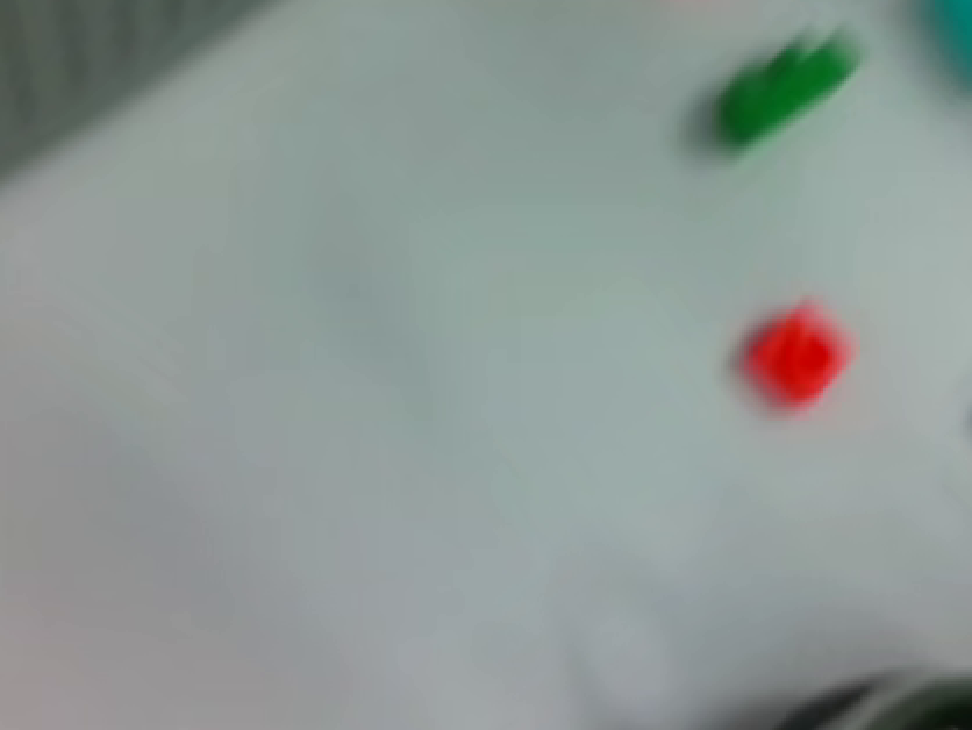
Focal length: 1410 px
Estimate the small red block at 801,352's real width, not how big it looks in the image.
2.1 cm
